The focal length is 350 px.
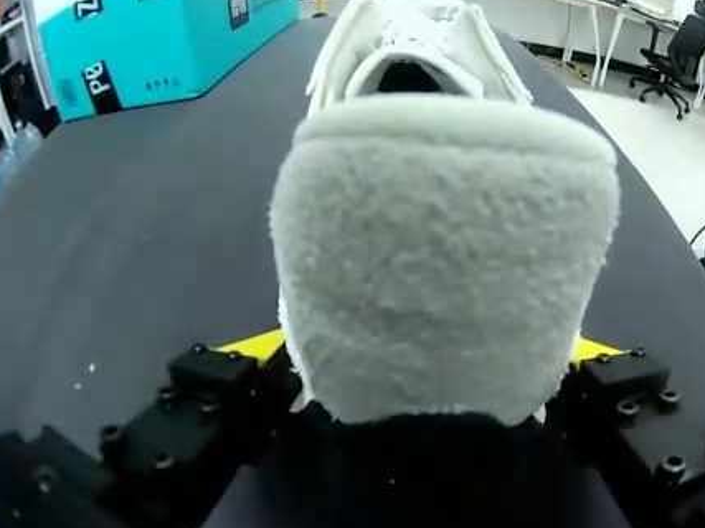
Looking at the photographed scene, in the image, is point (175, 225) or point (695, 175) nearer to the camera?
point (175, 225)

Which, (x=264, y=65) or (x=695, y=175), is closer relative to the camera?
(x=264, y=65)

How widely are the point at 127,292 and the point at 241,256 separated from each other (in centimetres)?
7.3

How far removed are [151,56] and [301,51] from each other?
0.206 meters

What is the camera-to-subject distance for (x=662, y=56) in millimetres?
1599

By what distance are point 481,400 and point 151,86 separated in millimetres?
419

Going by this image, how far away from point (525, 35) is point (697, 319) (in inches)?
134.44

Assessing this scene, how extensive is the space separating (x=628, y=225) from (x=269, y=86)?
1.135ft

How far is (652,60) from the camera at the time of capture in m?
1.678

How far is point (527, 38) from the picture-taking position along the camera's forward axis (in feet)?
7.949

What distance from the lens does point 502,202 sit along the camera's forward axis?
46mm

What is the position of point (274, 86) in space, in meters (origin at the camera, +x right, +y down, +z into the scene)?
(-0.087, -0.177, 0.319)

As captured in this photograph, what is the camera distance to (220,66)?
0.341 m

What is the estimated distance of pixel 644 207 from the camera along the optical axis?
0.575ft

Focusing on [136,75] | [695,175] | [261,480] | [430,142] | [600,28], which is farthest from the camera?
[600,28]

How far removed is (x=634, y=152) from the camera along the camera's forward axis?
4.744 ft

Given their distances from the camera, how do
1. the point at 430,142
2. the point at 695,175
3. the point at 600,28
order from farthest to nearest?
the point at 600,28
the point at 695,175
the point at 430,142

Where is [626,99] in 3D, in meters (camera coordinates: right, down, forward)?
(2.176, -1.269, 1.911)

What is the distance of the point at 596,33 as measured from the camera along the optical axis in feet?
5.969

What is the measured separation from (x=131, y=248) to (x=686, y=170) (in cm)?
244.6

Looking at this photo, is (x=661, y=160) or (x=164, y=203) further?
(x=661, y=160)

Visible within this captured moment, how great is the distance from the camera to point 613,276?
14.5cm

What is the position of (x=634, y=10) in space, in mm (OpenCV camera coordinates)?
(2359, -2130, 1616)
